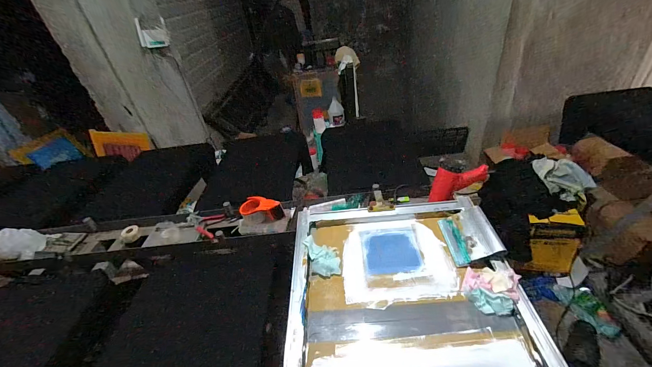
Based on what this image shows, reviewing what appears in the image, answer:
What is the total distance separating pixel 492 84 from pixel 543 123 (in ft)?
1.624

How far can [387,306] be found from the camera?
681mm

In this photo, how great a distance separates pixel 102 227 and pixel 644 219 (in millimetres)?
2444

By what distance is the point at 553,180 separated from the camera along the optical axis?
148.3 centimetres

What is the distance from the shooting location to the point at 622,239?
145.5cm

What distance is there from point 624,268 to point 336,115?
83.31 inches

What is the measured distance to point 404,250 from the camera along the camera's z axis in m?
0.792

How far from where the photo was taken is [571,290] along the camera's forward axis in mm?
1513

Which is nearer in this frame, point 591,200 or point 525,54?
point 591,200

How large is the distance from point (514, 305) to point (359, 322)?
0.338 metres

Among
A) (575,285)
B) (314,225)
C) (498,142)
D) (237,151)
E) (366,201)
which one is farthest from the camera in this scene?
(498,142)

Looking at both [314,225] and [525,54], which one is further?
[525,54]

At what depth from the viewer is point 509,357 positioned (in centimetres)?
56.3

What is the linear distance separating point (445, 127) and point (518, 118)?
56.2cm

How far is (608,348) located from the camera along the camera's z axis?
1.378m

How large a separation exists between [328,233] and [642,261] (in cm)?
164.6

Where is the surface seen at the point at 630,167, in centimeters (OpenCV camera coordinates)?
(155.6, -8.3, 144.6)

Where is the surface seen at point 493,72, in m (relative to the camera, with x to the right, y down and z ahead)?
(1.318, -0.876, 2.228)

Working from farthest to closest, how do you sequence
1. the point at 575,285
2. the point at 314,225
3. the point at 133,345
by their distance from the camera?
the point at 575,285
the point at 314,225
the point at 133,345

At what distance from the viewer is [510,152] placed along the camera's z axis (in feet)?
7.712

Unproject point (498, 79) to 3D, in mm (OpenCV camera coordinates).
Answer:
(1370, -825, 2251)

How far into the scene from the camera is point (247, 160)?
126.7 centimetres

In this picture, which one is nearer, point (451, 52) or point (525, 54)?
point (525, 54)
